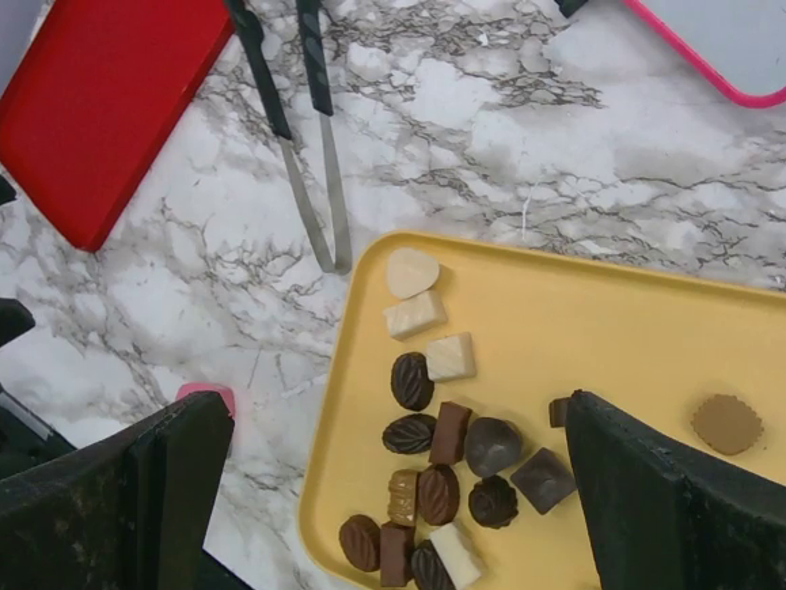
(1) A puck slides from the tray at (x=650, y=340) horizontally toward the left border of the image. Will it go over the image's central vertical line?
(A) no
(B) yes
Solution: (B)
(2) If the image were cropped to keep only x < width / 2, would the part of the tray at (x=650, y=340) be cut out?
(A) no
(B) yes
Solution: (B)
